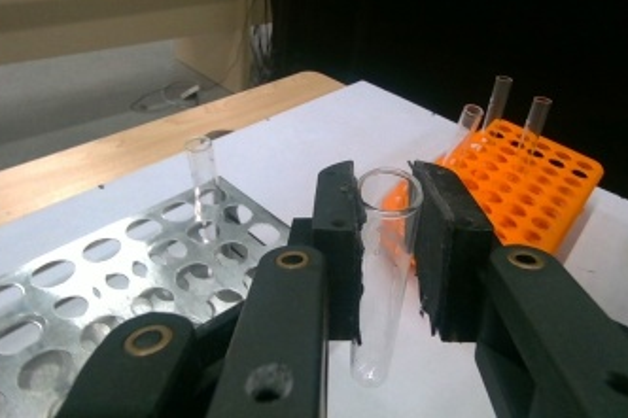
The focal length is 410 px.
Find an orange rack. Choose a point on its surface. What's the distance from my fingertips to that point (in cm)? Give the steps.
Where the fingertips would meet: at (378, 198), depth: about 11.2 cm
Orange rack: at (530, 188), depth: about 37.1 cm
Forward = object depth - fingertip depth = 37.1 - 11.2 = 25.9 cm
Right of the fingertips: about 16.1 cm
Down from the fingertips: about -0.5 cm
Straight-line distance = sqrt(forward^2 + right^2 + down^2) = sqrt(25.9^2 + 16.1^2 + (-0.5)^2) = 30.5 cm
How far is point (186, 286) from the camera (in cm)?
20.4
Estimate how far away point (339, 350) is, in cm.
27.0
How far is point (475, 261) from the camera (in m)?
0.08
